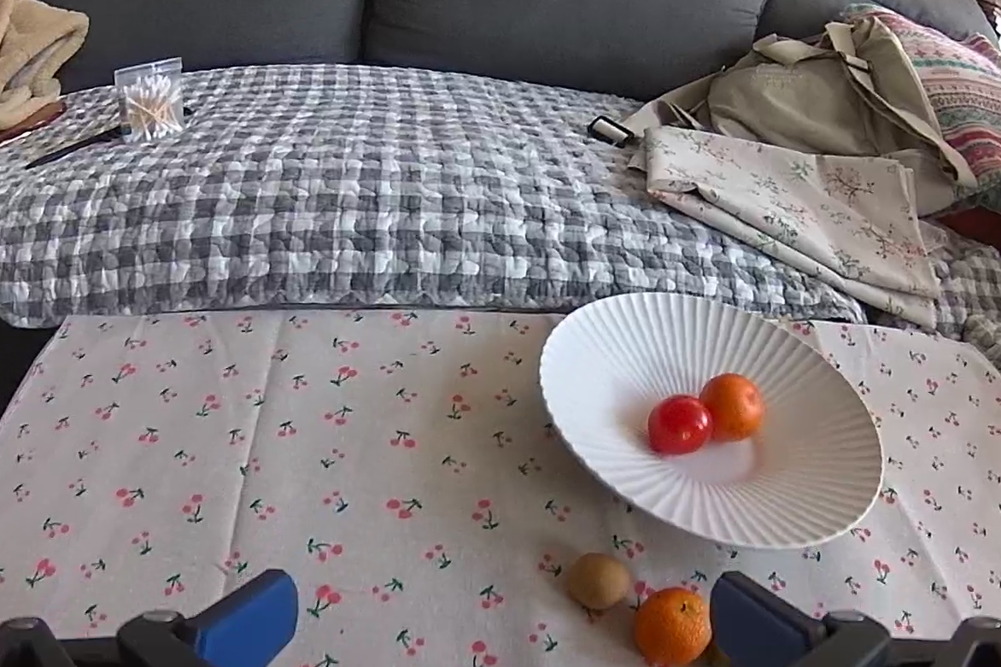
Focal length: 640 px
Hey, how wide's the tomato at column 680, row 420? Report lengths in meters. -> 0.038 m
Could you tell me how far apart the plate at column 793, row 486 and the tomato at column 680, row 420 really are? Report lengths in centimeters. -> 7.9 cm
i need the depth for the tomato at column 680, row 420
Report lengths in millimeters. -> 352 mm
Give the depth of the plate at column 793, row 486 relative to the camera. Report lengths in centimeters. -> 34.3 cm
